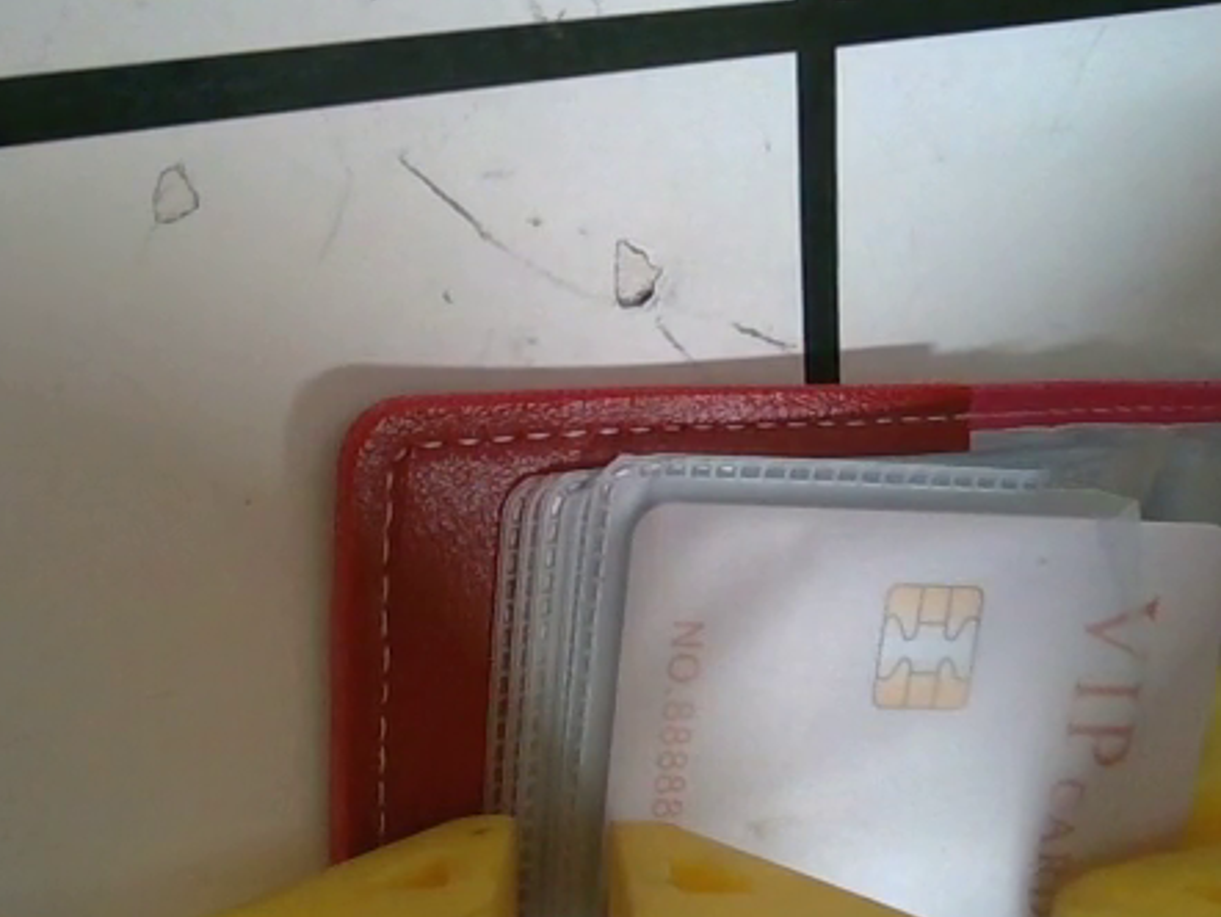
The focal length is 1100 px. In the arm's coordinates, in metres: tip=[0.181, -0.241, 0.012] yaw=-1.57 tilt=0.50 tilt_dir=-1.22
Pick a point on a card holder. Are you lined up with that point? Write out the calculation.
Card holder: at (410, 636)
Going straight down, the gripper lands at: (563, 870)
Gap right in the image ≈ -0.012 m
Gap up in the image ≈ 0.023 m
Image right, in the arm's axes = (cos(yaw), sin(yaw)) = (cos(-1.57), sin(-1.57)) = (0.001, -1.000)
Image up, in the arm's axes = (-sin(yaw), cos(yaw)) = (1.000, 0.001)
Move = gap right × image right + gap up × image up = -0.012 × (0.001, -1.000) + 0.023 × (1.000, 0.001) = (0.023, 0.012) m
Goal = tip + move = (0.181, -0.241) + (0.023, 0.012) = (0.204, -0.229) m
Length of the move = √(0.023² + 0.012²) = 0.026 m
Lined up (within 0.02 m)? 0.026 ≥ 0.02, so no
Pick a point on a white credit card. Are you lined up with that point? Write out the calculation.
White credit card: at (857, 664)
Going straight down, the gripper lands at: (563, 870)
Gap right in the image ≈ 0.024 m
Gap up in the image ≈ 0.017 m
Image right, in the arm's axes = (cos(yaw), sin(yaw)) = (cos(-1.57), sin(-1.57)) = (0.001, -1.000)
Image up, in the arm's axes = (-sin(yaw), cos(yaw)) = (1.000, 0.001)
Move = gap right × image right + gap up × image up = 0.024 × (0.001, -1.000) + 0.017 × (1.000, 0.001) = (0.017, -0.024) m
Goal = tip + move = (0.181, -0.241) + (0.017, -0.024) = (0.198, -0.265) m
Length of the move = √(0.017² + (-0.024)²) = 0.029 m
Lined up (within 0.02 m)? 0.029 ≥ 0.02, so no
